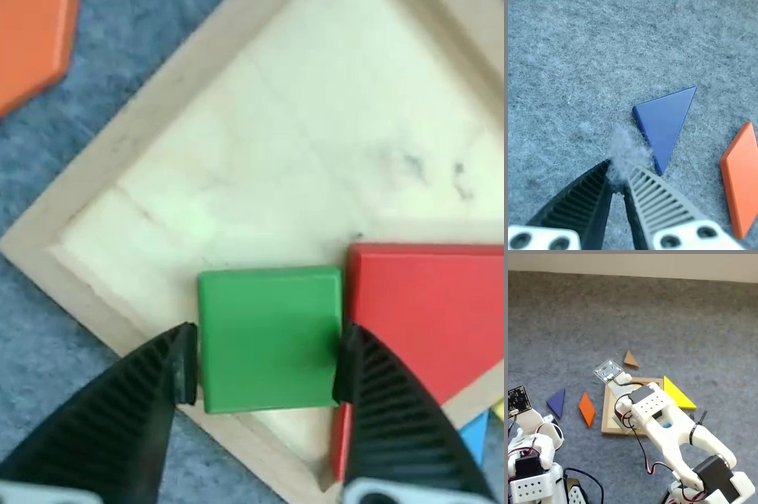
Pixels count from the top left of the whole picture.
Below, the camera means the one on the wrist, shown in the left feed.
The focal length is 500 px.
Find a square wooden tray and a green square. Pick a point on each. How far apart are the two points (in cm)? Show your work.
Square wooden tray: at (117, 147), depth ≈ 11.1 cm
Green square: at (270, 334), depth ≈ 12.1 cm
Offset across the image ≈ 5.5 cm
Depth offset = 12.1 − 11.1 = 1.0 cm
Total distance = √(offset across the image² + depth offset²) = √(5.5² + 1.0²) = 5.6 cm
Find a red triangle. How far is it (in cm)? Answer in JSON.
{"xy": [453, 305], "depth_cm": 12.1}
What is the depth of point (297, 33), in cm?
11.0
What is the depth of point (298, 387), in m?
0.124
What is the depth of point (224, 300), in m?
0.119
